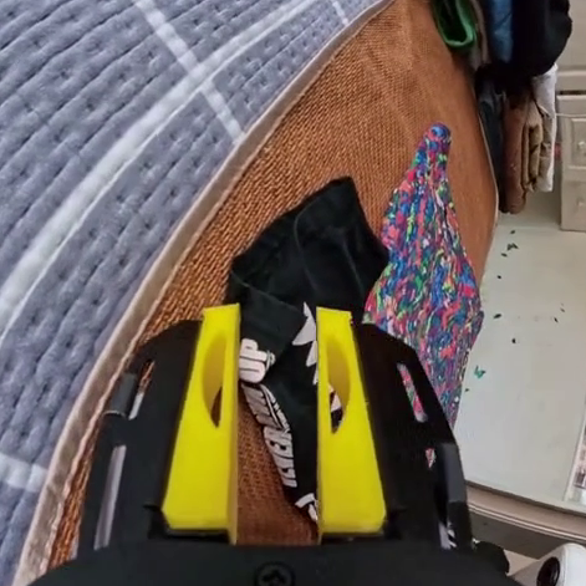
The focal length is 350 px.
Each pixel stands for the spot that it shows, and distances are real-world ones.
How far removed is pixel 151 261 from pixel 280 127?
0.644 ft

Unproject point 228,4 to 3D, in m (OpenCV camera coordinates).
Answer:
(-0.059, -0.278, 0.267)

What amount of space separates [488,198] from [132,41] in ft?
4.323

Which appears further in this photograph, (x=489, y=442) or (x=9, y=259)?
(x=489, y=442)

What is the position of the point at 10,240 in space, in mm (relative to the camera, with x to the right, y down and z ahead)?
(-165, -33, 164)

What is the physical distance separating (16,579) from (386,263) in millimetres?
547

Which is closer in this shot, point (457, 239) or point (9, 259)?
point (9, 259)

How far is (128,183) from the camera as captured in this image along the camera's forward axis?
22.2cm

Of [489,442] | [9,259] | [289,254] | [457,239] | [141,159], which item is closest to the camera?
[9,259]

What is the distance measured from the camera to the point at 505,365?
2291mm

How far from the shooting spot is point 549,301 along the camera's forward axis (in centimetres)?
231.1

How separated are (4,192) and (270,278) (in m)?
0.234

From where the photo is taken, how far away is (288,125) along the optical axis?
0.345m

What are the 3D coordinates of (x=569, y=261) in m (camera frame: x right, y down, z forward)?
(2.255, -0.281, 2.351)

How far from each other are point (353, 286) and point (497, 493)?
8.030 feet

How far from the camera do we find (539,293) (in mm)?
2399

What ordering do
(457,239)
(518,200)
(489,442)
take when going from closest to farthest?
(457,239), (518,200), (489,442)

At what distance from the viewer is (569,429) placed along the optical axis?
179.4 cm

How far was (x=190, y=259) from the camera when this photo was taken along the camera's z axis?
268 mm

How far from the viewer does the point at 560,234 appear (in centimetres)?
250.6

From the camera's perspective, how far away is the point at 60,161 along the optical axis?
184mm

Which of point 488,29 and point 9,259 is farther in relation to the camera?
point 488,29

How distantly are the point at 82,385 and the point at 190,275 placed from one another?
116mm
